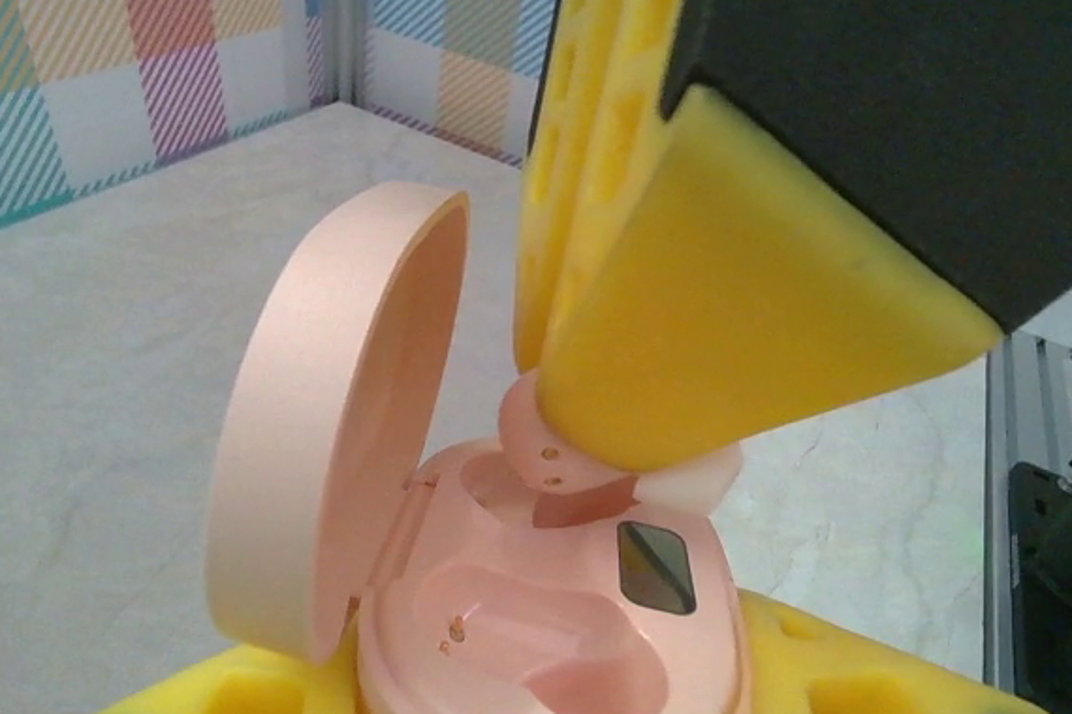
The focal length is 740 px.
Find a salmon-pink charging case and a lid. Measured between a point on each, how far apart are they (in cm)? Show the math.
Salmon-pink charging case: at (553, 662), depth ≈ 7.1 cm
Lid: at (337, 389), depth ≈ 5.1 cm
Gap in the image plane ≈ 3.1 cm
Depth gap = 7.1 − 5.1 = 2.0 cm
Straight-line distance = √(gap in the image plane² + depth gap²) = √(3.1² + 2.0²) = 3.7 cm
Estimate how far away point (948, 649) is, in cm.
39.5
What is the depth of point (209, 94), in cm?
70.9
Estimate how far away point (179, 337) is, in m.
0.483
